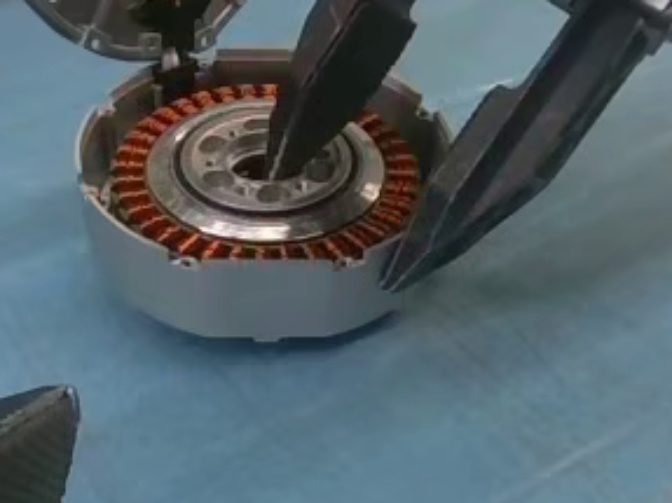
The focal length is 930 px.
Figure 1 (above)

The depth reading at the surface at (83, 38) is 9.4 inches.
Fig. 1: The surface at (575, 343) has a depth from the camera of 8.4 inches.
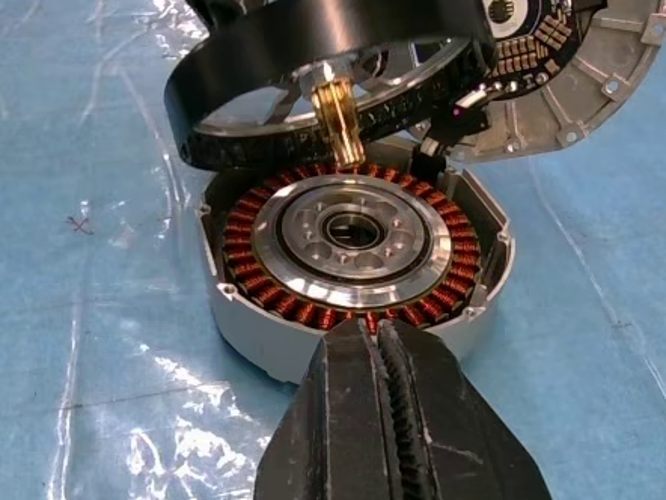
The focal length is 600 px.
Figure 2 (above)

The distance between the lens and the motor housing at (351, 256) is 6.7 inches.
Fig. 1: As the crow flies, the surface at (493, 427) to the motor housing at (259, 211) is 2.9 inches.
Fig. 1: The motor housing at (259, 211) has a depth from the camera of 8.6 inches.
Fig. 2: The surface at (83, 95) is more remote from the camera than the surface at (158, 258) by 2.8 inches.
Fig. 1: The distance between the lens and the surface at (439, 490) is 7.2 inches.
